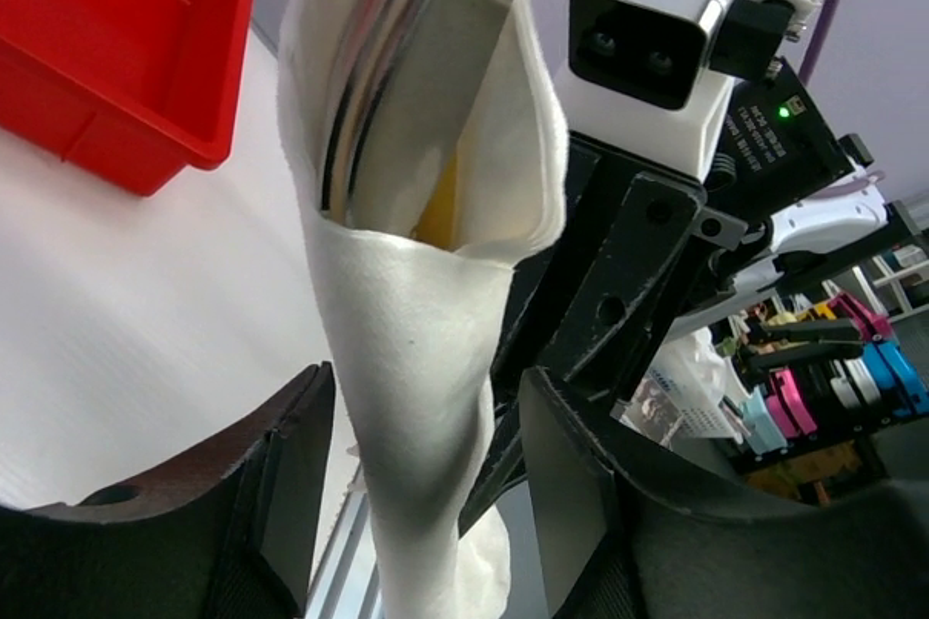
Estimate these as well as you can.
The red tray at pixel (94,43) sits toward which compass direction, east or west, if this photo was taken with the camera level and looking north?
Answer:
west
Suppose a toy car drives from the red tray at pixel (94,43) straight to the photo's right side. Does it have to cross the middle of the photo?
Answer:
yes
